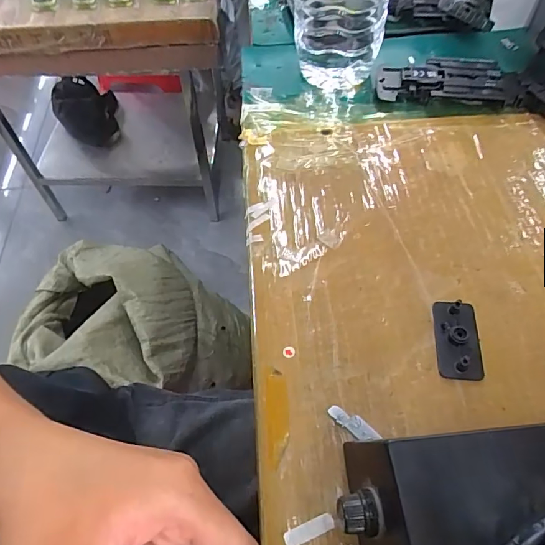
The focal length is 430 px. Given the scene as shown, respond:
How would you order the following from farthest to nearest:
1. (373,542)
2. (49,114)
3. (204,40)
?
(49,114), (204,40), (373,542)

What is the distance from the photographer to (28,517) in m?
0.151

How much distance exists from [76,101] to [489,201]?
1.312 metres

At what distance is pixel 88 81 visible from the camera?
133.7cm

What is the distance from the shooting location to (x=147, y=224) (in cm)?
131.1

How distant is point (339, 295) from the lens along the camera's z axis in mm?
233

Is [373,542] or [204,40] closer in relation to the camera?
[373,542]

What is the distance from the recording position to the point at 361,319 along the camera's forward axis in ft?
0.739

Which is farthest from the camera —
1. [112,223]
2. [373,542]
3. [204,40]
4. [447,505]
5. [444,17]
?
[112,223]

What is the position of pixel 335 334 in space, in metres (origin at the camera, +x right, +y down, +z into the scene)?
(0.032, 0.031, 0.221)

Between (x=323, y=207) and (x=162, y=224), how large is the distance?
1.113 metres

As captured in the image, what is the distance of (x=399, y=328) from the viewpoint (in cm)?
22.1

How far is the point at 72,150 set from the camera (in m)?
1.622

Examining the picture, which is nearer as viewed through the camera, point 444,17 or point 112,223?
point 444,17

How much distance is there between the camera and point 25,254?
1.343m

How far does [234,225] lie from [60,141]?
2.645 feet

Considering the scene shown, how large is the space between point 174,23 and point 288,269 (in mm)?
751

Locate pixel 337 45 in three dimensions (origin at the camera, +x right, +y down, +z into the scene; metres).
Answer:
(0.048, -0.167, 0.320)

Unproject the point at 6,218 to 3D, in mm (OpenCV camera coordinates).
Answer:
(-828, -168, 1353)

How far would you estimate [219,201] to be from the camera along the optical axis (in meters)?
1.362

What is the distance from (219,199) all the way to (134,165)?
0.271m

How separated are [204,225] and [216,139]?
36.9cm

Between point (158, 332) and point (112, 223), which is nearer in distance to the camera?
point (158, 332)
